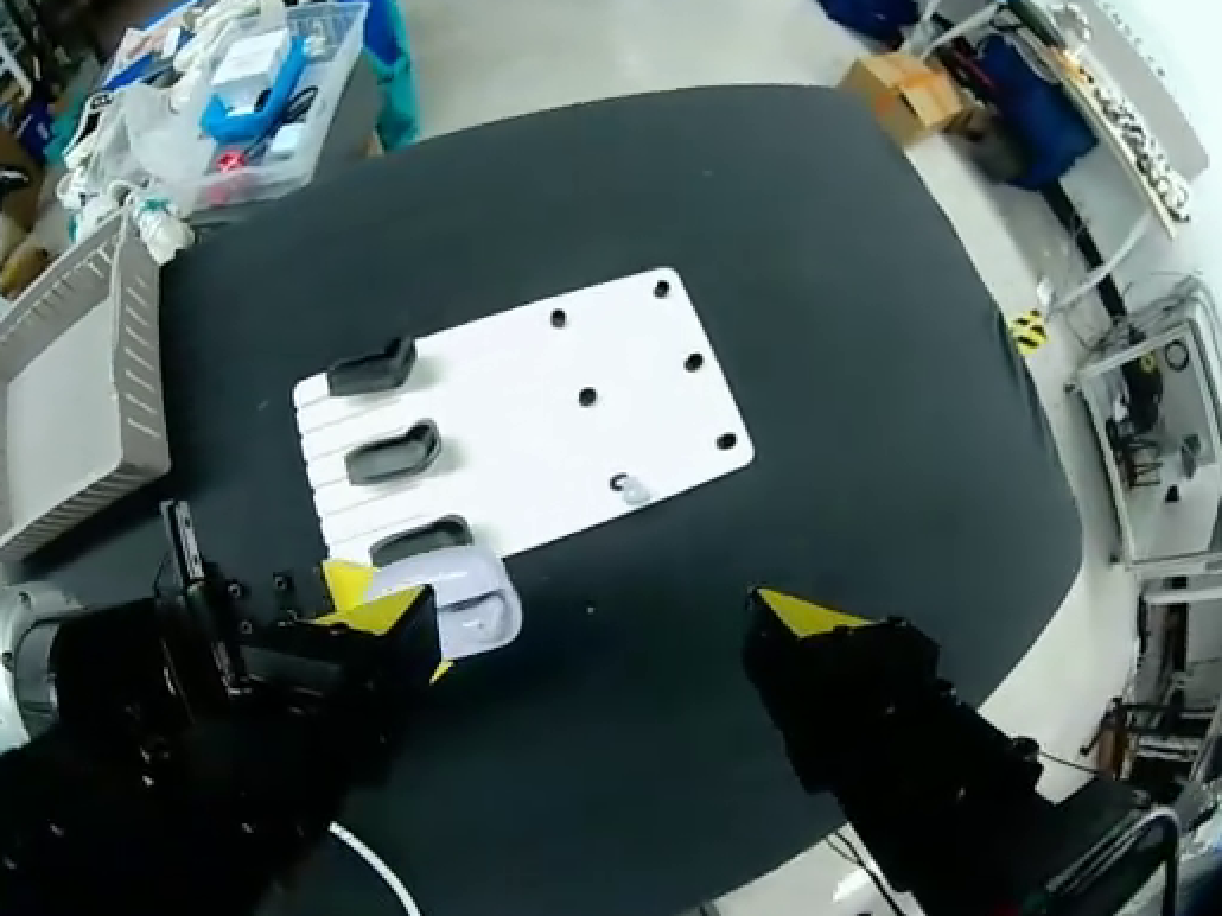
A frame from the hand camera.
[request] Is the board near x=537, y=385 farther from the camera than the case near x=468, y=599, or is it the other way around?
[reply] The board.
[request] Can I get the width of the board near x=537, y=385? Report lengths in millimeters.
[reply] 159 millimeters.
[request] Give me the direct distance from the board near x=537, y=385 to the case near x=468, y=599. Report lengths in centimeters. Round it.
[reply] 20 centimeters.
